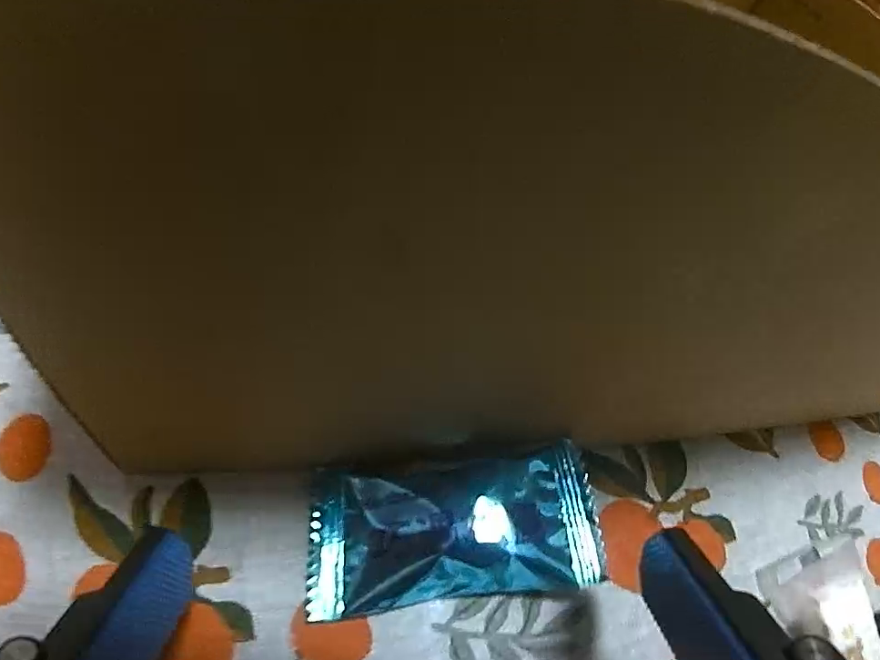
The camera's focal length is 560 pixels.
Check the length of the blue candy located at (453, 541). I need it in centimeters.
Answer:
That's around 7.1 cm.
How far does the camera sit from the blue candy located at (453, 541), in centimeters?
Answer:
Maybe 12.5 cm.
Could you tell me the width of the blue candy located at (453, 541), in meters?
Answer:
The blue candy located at (453, 541): about 0.034 m.
